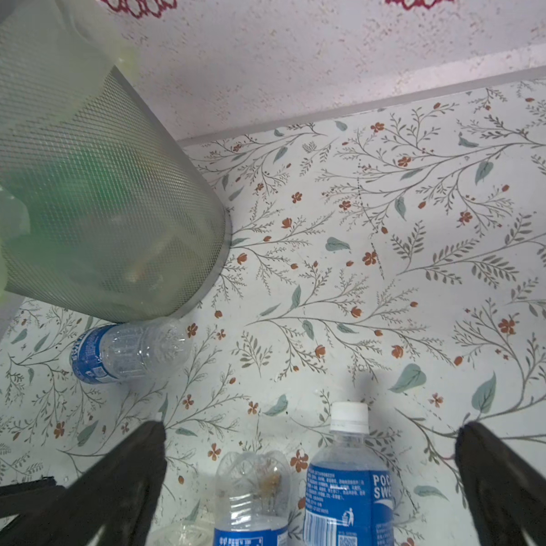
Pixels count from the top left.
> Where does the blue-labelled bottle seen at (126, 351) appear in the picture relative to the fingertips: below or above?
Above
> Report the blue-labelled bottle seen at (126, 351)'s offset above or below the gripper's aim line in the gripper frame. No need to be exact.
Down 14 cm
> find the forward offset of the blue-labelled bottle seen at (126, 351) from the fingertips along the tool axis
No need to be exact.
19 cm
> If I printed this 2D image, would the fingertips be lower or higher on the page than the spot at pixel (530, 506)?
Higher
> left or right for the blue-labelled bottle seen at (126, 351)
Left
